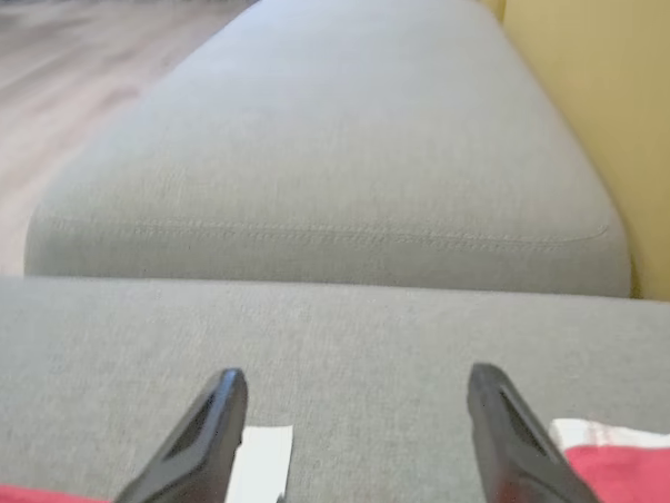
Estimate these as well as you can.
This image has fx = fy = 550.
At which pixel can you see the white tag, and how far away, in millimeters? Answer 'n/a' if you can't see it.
[255, 480], 196 millimeters
